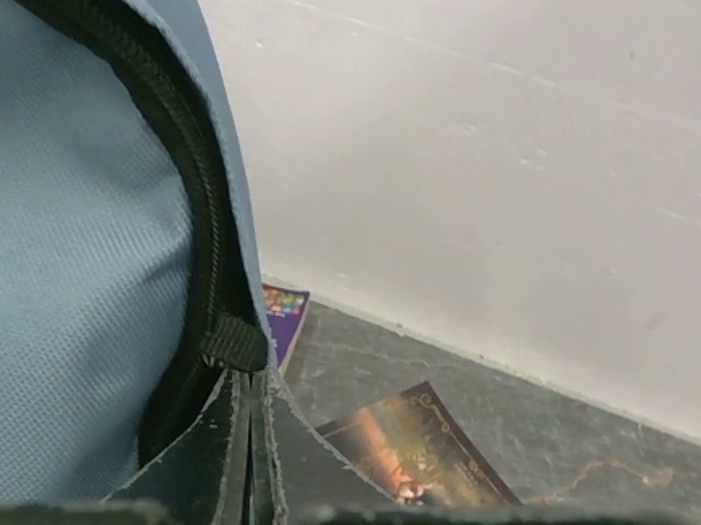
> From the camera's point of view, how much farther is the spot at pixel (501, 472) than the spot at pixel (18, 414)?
The spot at pixel (501, 472) sits 403 millimeters further back.
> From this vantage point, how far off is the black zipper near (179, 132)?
Close to 128 millimeters.
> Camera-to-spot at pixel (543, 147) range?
It's roughly 545 millimeters from the lens.
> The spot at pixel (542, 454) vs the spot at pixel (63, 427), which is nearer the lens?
The spot at pixel (63, 427) is the nearer one.
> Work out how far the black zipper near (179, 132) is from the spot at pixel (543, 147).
Approximately 455 millimeters.
